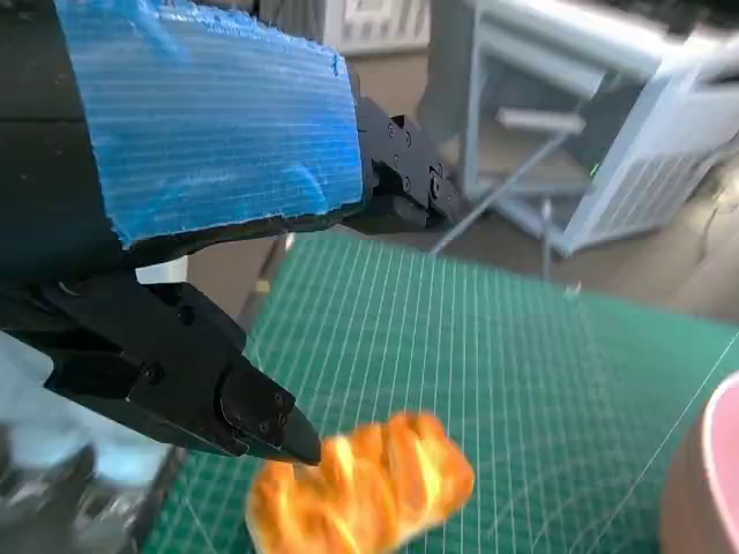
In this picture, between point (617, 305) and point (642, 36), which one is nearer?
point (617, 305)

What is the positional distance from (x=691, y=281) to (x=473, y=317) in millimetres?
1569

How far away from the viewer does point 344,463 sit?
21.5 centimetres

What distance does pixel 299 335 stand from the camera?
0.32m

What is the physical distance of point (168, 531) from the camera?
0.22 meters

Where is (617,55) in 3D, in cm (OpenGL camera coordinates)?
(57.9, 52.1, -104.2)

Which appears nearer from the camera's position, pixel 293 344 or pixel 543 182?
pixel 293 344

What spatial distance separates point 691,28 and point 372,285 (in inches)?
47.92

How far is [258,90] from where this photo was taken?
0.07 m

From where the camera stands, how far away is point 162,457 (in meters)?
0.24

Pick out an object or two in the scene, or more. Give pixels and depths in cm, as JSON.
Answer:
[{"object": "long loaf", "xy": [364, 485], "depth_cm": 21.1}]

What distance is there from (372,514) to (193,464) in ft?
0.34

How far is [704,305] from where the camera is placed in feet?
4.80

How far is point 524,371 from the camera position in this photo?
333mm

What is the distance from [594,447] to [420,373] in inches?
4.79

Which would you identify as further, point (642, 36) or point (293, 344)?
point (642, 36)

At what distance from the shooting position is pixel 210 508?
0.23 meters

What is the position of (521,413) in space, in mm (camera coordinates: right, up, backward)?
(104, -90, -305)
